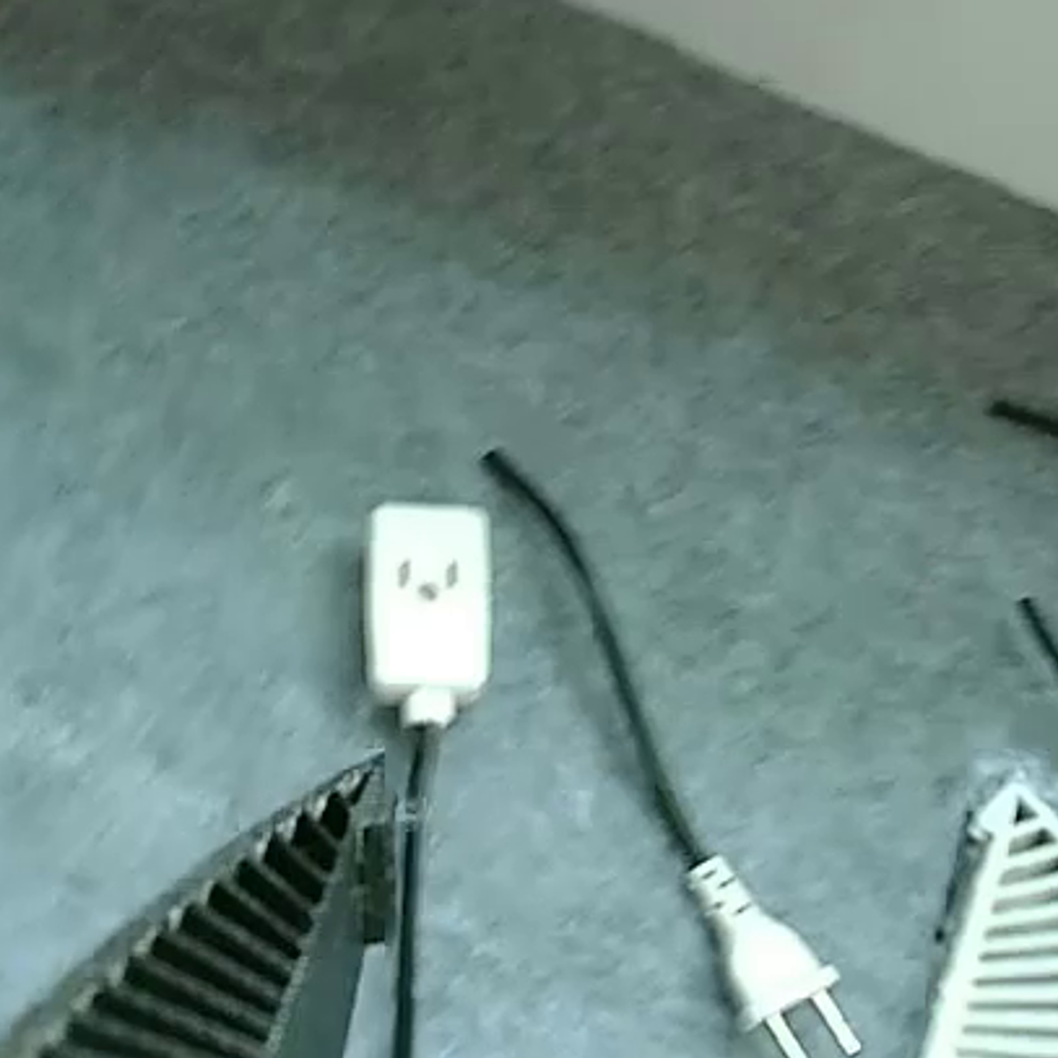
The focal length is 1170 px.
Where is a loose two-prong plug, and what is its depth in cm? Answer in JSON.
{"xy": [773, 963], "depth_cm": 26.9}
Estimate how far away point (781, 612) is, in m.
0.316
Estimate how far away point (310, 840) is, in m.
0.116
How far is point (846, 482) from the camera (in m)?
0.333
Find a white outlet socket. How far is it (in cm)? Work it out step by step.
Pixel: (425, 601)
Edge pixels: (427, 505), (427, 713)
Span in the image = 713 − 505 = 208 px
True span ≈ 5.3 cm
Depth = focal length × true span ÷ span in the image = 1170 × 5.3 ÷ 208 = 29.8 cm
